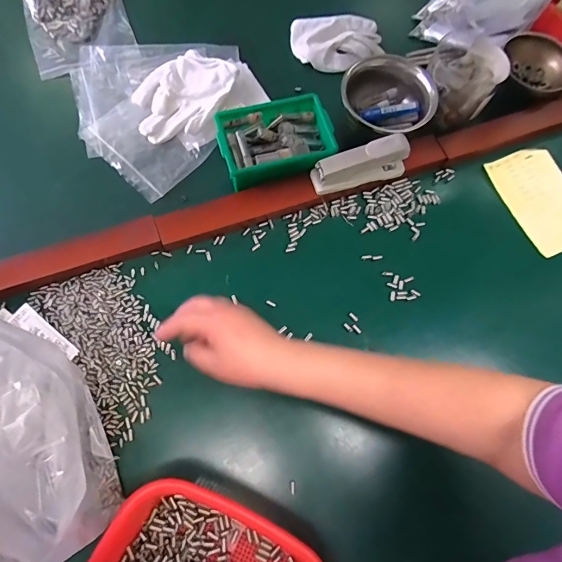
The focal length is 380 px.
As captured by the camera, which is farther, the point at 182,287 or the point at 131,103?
the point at 131,103

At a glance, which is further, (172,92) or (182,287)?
(172,92)

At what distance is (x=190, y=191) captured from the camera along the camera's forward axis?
518mm

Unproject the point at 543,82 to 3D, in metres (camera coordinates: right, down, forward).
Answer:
(0.419, -0.316, 0.620)

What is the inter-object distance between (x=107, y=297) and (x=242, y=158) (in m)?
0.244

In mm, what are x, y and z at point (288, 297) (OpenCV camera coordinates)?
(9, 21, 476)

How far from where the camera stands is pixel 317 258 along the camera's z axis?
0.496 meters

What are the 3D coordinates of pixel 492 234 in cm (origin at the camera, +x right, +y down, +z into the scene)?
(28.5, -6.3, 51.9)

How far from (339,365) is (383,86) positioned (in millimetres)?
443

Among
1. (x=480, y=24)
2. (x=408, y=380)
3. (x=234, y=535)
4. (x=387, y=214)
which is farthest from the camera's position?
(x=480, y=24)

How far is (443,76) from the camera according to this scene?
0.526 meters

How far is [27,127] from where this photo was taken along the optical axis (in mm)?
616

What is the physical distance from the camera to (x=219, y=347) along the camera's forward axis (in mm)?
341

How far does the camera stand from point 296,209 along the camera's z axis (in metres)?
0.520

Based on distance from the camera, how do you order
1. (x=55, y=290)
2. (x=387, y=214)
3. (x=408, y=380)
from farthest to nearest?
(x=387, y=214) → (x=55, y=290) → (x=408, y=380)

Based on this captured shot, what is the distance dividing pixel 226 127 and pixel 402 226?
27.1 centimetres

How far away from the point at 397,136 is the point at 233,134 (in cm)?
20.6

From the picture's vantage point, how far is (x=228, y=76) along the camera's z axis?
552 mm

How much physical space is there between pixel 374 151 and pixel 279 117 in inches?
5.49

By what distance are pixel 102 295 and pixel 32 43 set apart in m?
0.423

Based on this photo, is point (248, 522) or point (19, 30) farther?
point (19, 30)

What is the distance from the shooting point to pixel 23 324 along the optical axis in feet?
1.402

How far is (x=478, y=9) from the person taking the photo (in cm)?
58.8
